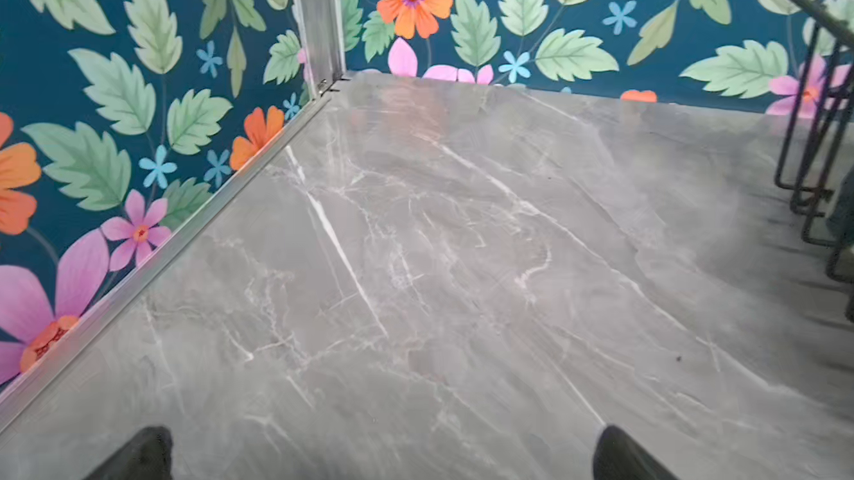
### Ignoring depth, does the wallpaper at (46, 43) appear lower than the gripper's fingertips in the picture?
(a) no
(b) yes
(a) no

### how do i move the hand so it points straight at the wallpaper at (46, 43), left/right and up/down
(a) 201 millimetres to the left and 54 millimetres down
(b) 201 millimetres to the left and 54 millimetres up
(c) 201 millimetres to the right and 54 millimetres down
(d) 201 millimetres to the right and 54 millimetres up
(b) 201 millimetres to the left and 54 millimetres up

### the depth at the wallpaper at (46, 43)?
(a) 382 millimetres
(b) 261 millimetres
(b) 261 millimetres

